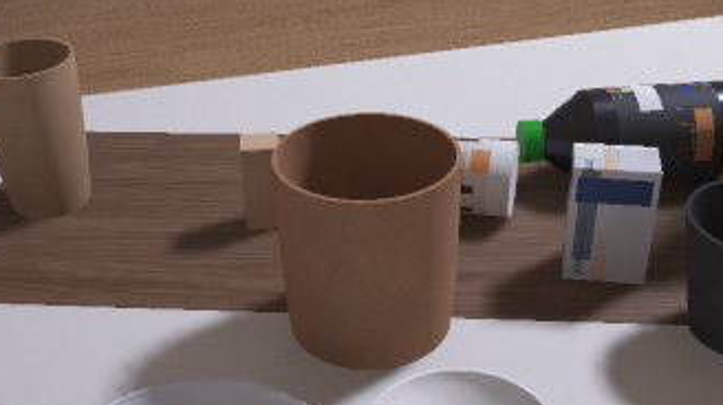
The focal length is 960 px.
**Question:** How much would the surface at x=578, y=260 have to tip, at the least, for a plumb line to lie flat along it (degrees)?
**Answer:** roughly 0 deg

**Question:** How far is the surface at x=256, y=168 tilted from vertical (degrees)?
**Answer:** roughly 0 deg

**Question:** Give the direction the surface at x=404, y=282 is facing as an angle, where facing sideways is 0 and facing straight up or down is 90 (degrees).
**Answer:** roughly 1 deg

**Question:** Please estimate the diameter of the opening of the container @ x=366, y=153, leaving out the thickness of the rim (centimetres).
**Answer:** roughly 10 cm

